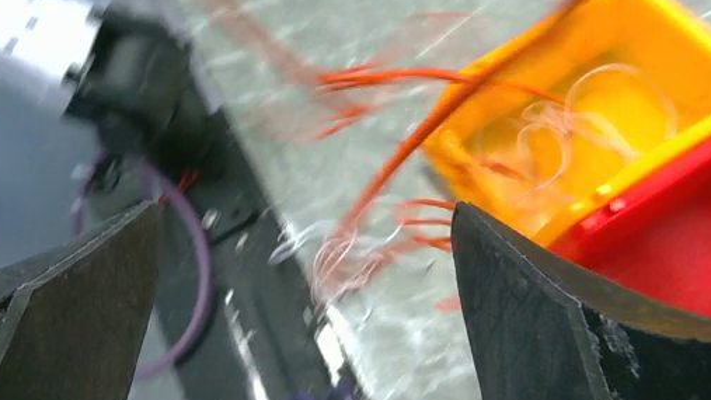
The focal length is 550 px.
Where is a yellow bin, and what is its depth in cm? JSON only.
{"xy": [638, 80], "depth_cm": 40.6}
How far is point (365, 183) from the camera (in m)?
0.438
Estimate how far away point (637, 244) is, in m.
0.364
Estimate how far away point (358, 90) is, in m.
0.476
